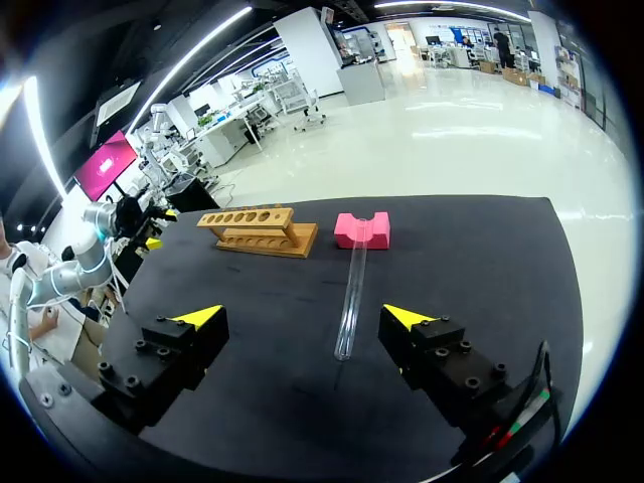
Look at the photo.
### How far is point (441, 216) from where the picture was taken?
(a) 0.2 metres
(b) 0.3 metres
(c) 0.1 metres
b

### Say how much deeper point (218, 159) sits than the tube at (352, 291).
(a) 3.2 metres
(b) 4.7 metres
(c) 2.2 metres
a

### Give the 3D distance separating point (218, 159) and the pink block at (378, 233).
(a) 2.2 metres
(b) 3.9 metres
b

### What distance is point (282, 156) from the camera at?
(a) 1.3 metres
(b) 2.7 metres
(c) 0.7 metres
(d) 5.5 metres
b

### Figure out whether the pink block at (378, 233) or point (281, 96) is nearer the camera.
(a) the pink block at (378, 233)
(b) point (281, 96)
a

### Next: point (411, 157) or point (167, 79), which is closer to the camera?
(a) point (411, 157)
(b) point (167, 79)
a

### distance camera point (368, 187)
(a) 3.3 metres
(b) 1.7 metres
b

